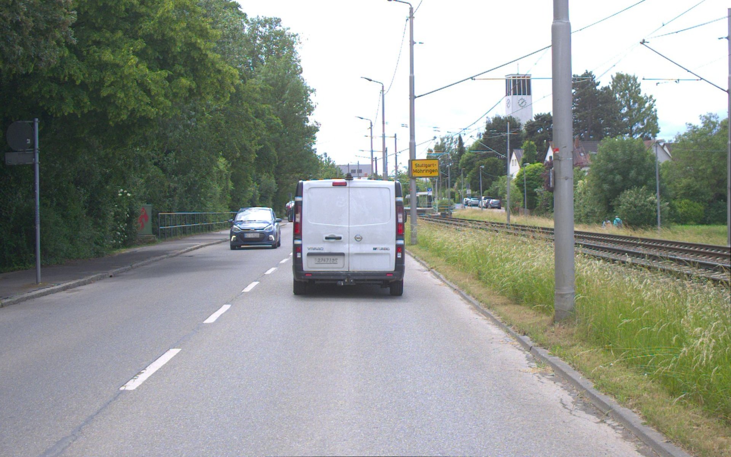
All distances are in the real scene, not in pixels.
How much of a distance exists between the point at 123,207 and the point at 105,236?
325 cm

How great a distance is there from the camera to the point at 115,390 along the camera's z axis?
10.9 metres

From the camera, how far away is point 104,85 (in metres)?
30.2

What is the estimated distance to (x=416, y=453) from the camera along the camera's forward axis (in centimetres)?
824

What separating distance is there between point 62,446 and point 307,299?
42.2ft

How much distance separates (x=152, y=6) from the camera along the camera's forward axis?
3312 centimetres

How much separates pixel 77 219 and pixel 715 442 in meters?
30.2

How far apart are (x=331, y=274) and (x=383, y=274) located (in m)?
0.82

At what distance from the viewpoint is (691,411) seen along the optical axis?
30.0 ft

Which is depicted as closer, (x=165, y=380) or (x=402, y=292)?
(x=165, y=380)

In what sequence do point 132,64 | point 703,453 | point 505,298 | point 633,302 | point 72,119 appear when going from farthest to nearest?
point 72,119 → point 132,64 → point 505,298 → point 633,302 → point 703,453

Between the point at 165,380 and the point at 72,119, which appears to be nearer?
the point at 165,380

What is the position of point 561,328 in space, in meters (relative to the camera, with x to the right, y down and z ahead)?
(2.19, 1.15, 14.42)

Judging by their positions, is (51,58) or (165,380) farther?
(51,58)

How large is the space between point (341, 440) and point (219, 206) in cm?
6595

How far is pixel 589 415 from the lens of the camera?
9997 millimetres

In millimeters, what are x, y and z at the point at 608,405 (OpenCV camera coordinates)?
(1896, 1399, 10091)

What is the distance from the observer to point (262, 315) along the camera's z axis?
59.1ft

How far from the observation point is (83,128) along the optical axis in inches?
1329

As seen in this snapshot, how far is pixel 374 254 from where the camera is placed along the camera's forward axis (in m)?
20.5

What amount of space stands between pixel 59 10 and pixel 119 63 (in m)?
6.60

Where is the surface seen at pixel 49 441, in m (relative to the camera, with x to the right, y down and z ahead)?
(-2.06, 1.42, 8.59)

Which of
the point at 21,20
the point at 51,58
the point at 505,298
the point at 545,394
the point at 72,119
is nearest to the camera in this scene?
the point at 545,394
